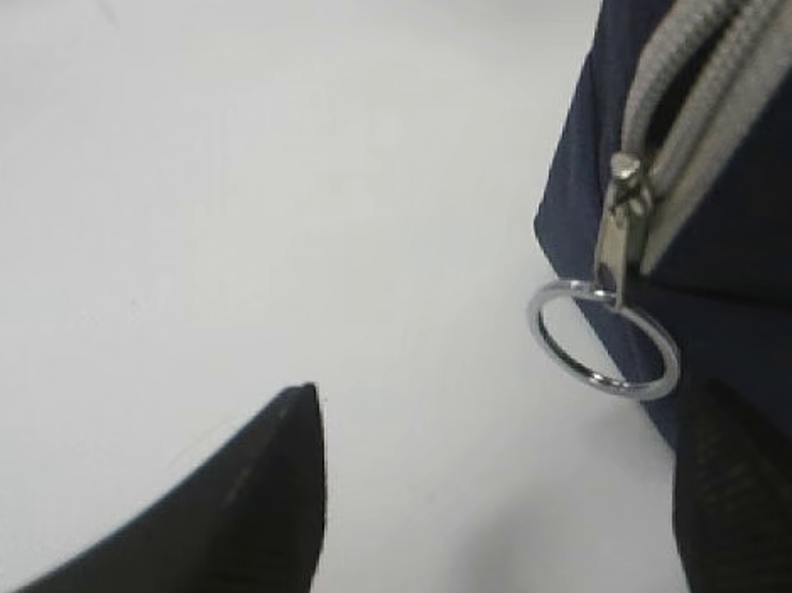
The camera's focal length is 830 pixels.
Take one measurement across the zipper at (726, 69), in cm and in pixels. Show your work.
True span ≈ 1.7 cm
Endpoints: (662, 23), (767, 99)
Span in the image = √((767 − 662)² + (99 − 23)²) = 130 px
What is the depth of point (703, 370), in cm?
16.1
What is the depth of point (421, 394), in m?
0.233
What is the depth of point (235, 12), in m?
0.354
